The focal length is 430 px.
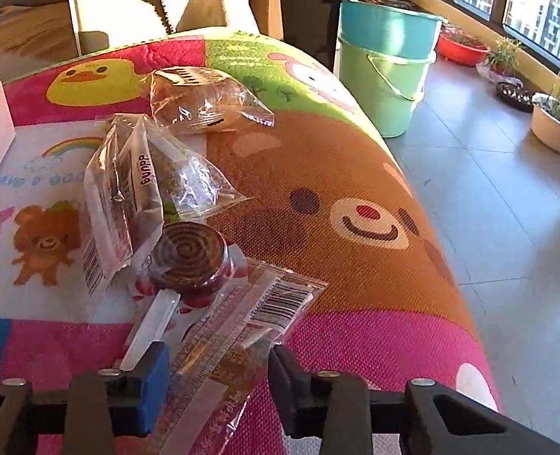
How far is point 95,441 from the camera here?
0.06 meters

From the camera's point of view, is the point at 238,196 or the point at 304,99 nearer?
the point at 238,196

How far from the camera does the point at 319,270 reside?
219 millimetres

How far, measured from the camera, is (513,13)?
228.5 centimetres

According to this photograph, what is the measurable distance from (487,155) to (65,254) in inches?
62.40

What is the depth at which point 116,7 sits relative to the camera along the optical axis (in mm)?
591

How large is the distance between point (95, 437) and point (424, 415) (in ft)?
0.20

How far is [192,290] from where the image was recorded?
0.19 metres

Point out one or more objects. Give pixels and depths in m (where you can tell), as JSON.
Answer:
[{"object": "counter", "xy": [326, 219], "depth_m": 0.248}, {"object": "flat packet", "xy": [240, 323]}]

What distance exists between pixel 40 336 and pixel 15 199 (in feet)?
0.38

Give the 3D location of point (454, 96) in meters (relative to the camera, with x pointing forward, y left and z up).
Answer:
(1.834, -0.824, 0.606)

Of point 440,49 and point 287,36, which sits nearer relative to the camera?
point 287,36

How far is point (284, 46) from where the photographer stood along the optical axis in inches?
19.85

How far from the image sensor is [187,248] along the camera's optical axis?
7.99 inches

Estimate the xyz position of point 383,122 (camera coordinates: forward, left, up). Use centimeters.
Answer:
(138.6, -34.9, 34.9)

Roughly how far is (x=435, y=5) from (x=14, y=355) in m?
3.41

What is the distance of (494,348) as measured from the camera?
878 mm

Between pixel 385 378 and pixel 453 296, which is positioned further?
pixel 453 296
